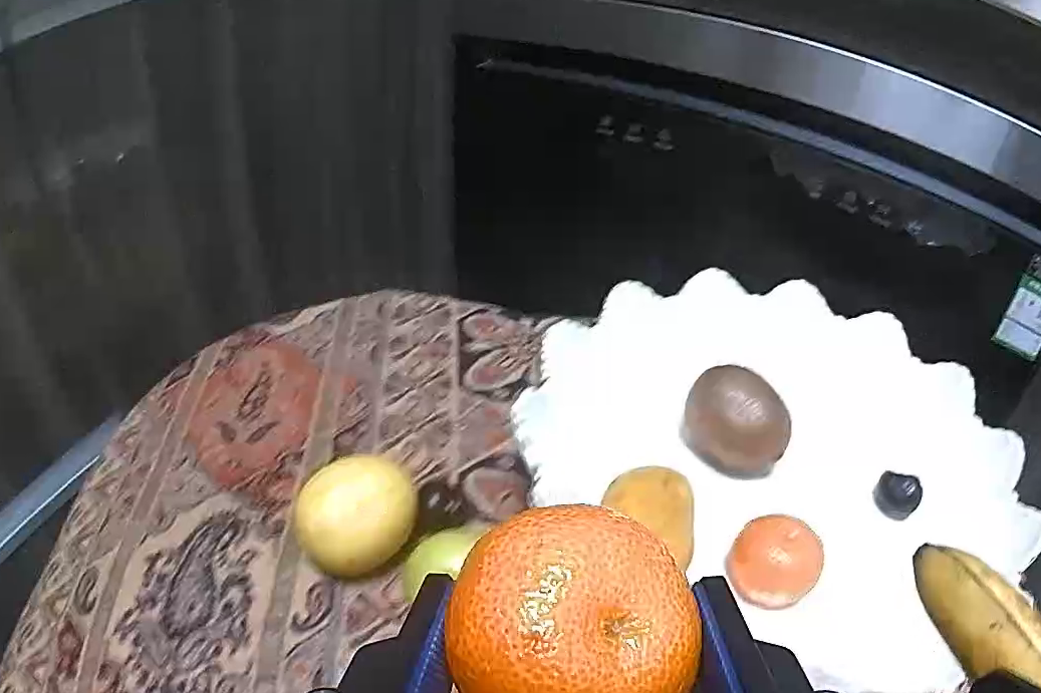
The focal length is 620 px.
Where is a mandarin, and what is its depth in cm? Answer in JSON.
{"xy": [572, 614], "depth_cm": 9.2}
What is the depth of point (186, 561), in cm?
27.7
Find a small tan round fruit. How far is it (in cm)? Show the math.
Position in the image: (355, 510)
Opposite edges: (321, 469), (391, 556)
Apparent span = √((391 - 321)² + (556 - 469)²) = 112 px
Real span ≈ 5.2 cm
Distance = focal length · real span / apparent span = 620 · 5.2 / 112 = 28.8 cm
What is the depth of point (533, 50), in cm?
47.7
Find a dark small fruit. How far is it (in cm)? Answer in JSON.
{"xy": [895, 492], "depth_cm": 31.9}
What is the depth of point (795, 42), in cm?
36.5
